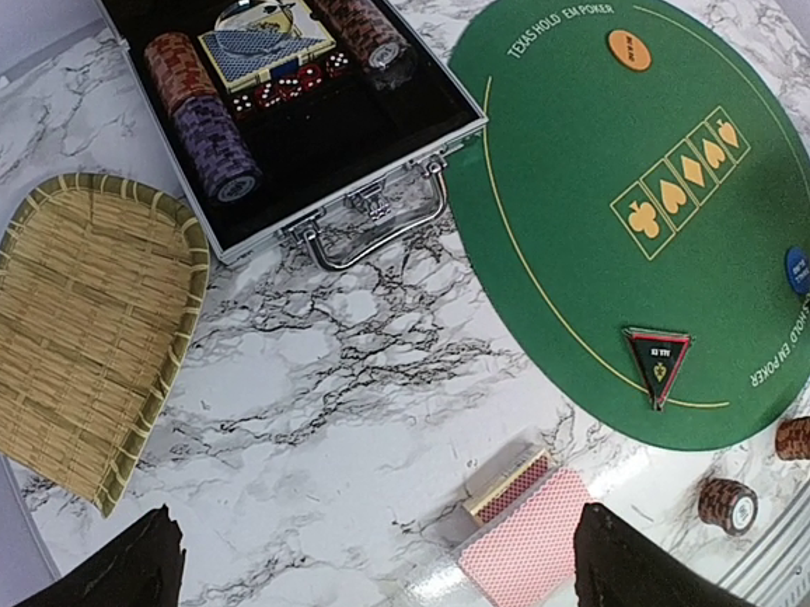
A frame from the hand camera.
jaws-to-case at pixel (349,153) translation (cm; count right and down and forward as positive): (-1.7, -4.4, +26.8)
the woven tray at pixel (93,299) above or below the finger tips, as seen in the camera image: above
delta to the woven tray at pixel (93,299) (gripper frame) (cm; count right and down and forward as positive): (-19.5, +3.6, +20.0)
